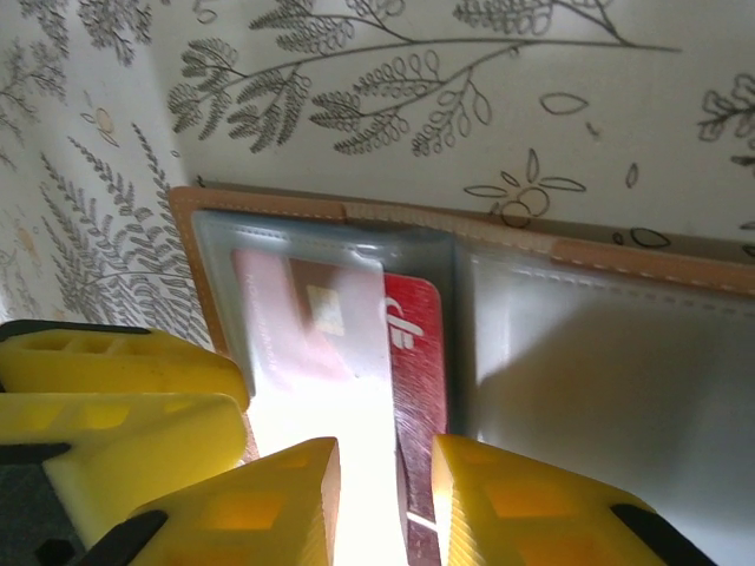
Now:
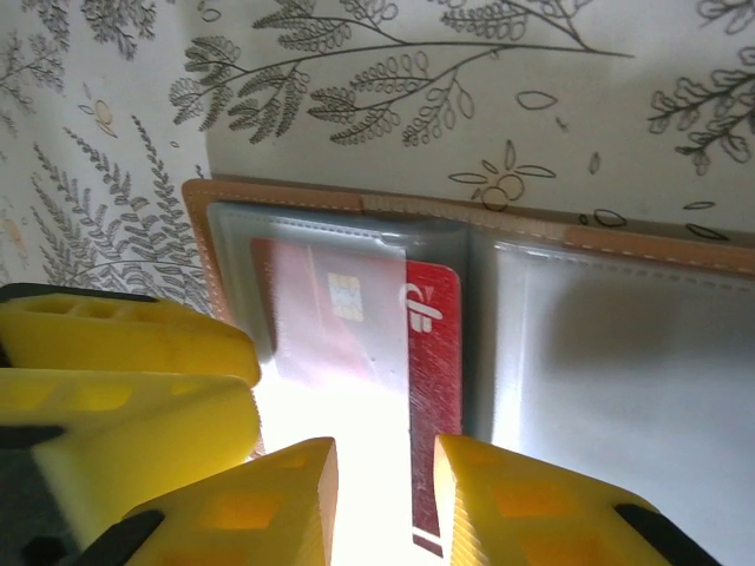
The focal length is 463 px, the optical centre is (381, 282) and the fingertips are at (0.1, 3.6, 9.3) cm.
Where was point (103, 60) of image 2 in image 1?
[102, 67]
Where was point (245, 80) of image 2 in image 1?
[244, 85]
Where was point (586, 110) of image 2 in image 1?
[623, 114]
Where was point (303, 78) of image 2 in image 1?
[304, 82]
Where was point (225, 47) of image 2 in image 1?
[222, 50]
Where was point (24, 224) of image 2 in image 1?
[35, 233]
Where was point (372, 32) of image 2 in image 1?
[377, 30]
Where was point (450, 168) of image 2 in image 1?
[465, 180]
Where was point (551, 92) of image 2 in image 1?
[581, 94]
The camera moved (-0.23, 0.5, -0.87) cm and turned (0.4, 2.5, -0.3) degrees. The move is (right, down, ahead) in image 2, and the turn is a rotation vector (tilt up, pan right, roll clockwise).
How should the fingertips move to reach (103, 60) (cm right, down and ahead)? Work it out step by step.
In image 1: (102, 67)
Lens distortion: small
Corrected for the turn = (102, 67) rotated by (-0.4, -2.5, 0.3) degrees = (76, 63)
Parallax in x = 76 - 103 = -27 px
Pixels from centre = 76 - 381 = -305 px
Depth = (focal length · move right - pixels from centre · move ahead) / parallax = (463 · (-0.23) - (-305) · (-0.87)) / (-27) = (-106.49 - 265.35) / (-27) = -371.84 / (-27) = 13.8 cm
Right of the camera ≈ -8.5 cm
Down from the camera ≈ -6.7 cm
Offset = (right, down, depth) - fingertips = (-8.5, -6.7, 13.8) - (0.1, 3.6, 9.3) = (-8.6, -10.3, 4.5) cm
Between the fingers? no
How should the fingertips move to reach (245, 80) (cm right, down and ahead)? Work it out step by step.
In image 1: (244, 85)
Lens distortion: small
Corrected for the turn = (244, 85) rotated by (-0.4, -2.5, 0.3) degrees = (223, 85)
Parallax in x = 223 - 245 = -22 px
Pixels from centre = 223 - 381 = -158 px
Depth = (focal length · move right - pixels from centre · move ahead) / parallax = (463 · (-0.23) - (-158) · (-0.87)) / (-22) = (-106.49 - 137.46) / (-22) = -243.95 / (-22) = 11.1 cm
Right of the camera = (x - centre x) · depth / focal length = (245 - 381) · 11.1 / 463 = -3.3 cm
Down from the camera = (y - centre y) · depth / focal length = (80 - 282) · 11.1 / 463 = -4.8 cm
Offset = (right, down, depth) - fingertips = (-3.3, -4.8, 11.1) - (0.1, 3.6, 9.3) = (-3.4, -8.4, 1.8) cm
Between the fingers? no
